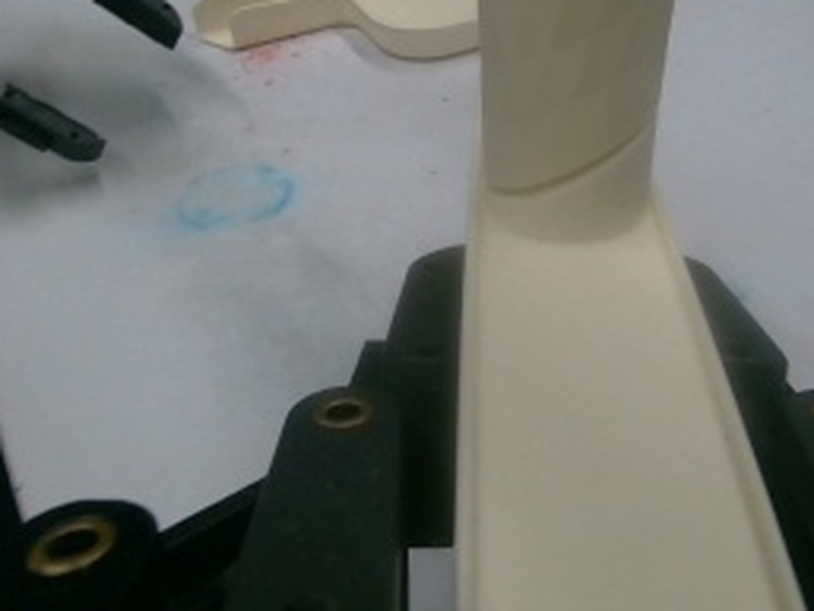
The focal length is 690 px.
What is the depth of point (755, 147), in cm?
31.7
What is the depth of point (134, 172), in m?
0.309
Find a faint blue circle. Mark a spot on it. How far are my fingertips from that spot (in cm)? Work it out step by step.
Where the fingertips would meet: at (553, 324), depth ~ 11.2 cm
Faint blue circle: at (235, 197), depth ~ 29.4 cm
Ahead = object depth - fingertip depth = 29.4 - 11.2 = 18.2 cm
Right of the fingertips ~ -12.1 cm
Down from the fingertips ~ -4.4 cm
Total distance = sqrt(ahead**2 + right**2 + down**2) = sqrt(18.2**2 + (-12.1)**2 + (-4.4)**2) = 22.3 cm
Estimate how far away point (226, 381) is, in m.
0.225
